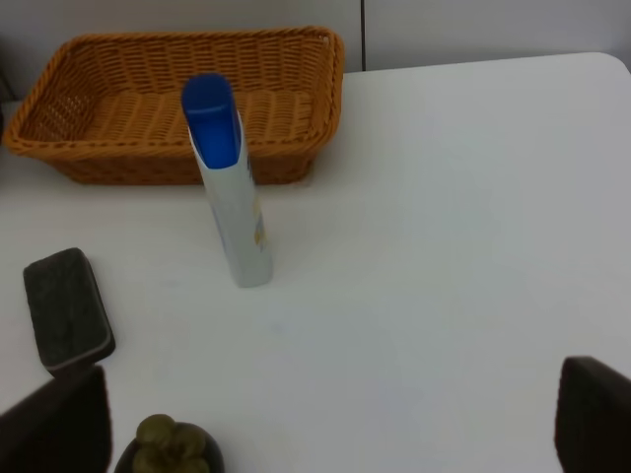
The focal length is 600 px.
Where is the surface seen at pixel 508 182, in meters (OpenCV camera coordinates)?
(0.167, -0.048, 0.528)

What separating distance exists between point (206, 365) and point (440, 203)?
23.8cm

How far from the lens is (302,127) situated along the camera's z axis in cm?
59.6

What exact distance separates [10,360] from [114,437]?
0.356 ft

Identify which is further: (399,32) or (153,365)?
(399,32)

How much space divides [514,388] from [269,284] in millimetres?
192

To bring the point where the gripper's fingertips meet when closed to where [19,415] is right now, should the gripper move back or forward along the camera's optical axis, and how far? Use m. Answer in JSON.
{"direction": "back", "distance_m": 0.025}

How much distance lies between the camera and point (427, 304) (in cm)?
44.8

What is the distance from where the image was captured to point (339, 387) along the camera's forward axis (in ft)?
1.335

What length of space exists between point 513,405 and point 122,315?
28.7 cm

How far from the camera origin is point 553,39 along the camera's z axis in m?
0.680

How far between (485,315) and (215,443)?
210 millimetres

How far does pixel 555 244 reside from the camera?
0.478 m

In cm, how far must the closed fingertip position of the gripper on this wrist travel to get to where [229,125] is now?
26.7

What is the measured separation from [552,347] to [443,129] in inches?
9.81

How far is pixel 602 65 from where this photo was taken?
2.078 ft

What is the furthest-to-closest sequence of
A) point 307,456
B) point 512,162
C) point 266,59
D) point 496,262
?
point 266,59 → point 512,162 → point 496,262 → point 307,456

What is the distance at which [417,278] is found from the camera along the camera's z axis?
464 mm

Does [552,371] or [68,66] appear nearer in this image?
[552,371]

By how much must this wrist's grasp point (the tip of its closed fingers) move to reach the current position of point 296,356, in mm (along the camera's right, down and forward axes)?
(-18, 54, 305)

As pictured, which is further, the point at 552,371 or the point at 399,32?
the point at 399,32

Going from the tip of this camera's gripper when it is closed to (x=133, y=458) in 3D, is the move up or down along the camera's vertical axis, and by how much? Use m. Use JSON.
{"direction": "down", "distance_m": 0.090}

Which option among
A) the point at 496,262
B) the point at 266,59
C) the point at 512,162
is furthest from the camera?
the point at 266,59

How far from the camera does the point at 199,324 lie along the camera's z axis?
44.9cm

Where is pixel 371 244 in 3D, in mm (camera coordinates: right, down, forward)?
(44, 6, 491)

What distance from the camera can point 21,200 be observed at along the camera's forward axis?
55.2cm

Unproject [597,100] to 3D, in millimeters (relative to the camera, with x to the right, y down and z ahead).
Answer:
(275, -135, 597)
